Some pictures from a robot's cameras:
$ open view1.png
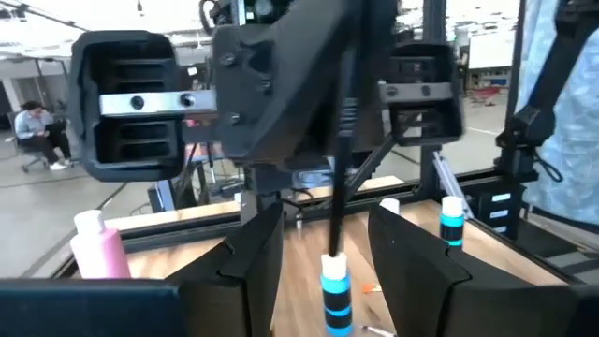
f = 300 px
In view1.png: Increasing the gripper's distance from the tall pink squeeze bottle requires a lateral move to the right.
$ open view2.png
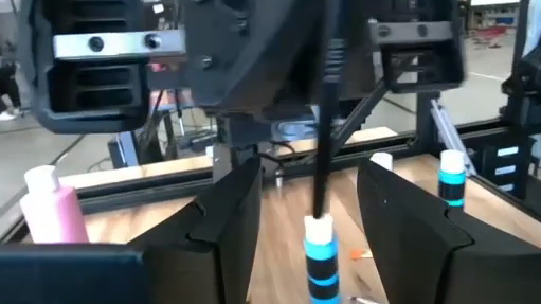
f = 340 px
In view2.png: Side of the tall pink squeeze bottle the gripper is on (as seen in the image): right
